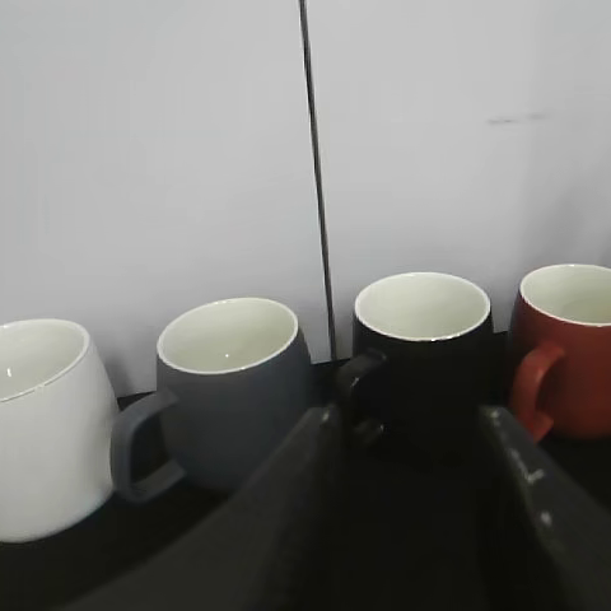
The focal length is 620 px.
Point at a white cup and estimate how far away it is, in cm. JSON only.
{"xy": [50, 401], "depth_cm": 29.9}
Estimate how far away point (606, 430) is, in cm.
35.4
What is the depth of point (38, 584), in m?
0.288
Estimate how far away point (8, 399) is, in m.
0.285
